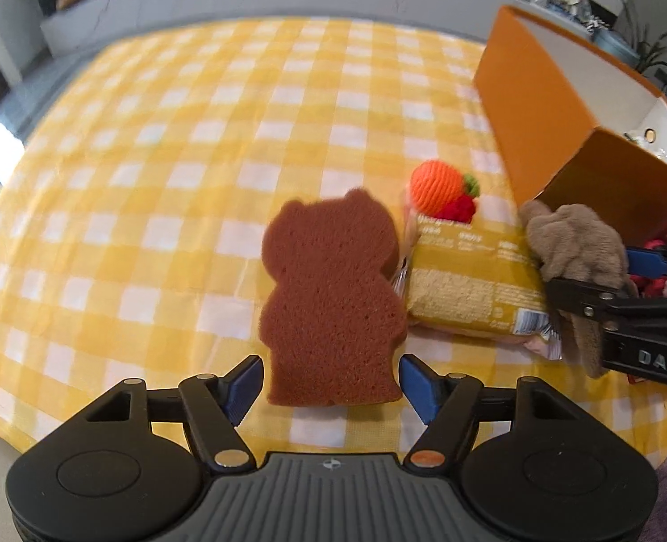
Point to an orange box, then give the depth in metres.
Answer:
(535, 104), 0.210 metres

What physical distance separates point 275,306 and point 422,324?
8.6cm

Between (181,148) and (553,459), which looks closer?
(553,459)

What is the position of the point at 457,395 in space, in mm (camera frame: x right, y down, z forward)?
(35, 35, 84)

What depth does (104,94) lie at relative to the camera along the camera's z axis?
1.004 ft

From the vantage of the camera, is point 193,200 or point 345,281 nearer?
point 345,281

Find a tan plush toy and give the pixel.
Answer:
(574,243)

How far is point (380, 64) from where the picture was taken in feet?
1.073

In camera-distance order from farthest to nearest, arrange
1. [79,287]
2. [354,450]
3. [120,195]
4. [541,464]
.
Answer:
[120,195] → [79,287] → [354,450] → [541,464]

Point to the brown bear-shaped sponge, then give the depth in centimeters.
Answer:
(329, 296), 16.4 centimeters

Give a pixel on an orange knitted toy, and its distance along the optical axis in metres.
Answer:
(441,193), 0.213 metres

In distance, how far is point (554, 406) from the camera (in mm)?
71

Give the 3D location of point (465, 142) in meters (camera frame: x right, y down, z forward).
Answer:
(0.123, -0.121, 0.278)

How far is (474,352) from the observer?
197mm

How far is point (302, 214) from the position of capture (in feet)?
0.614

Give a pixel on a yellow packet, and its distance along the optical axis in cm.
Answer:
(468, 278), 18.2 cm

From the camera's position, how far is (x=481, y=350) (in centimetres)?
19.7

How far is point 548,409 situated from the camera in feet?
0.237

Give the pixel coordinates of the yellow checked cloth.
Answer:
(150, 172)

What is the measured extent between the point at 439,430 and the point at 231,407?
6.5 centimetres

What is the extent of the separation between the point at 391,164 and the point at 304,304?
151 mm

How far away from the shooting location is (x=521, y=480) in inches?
1.87

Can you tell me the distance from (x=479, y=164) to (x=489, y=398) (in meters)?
0.240
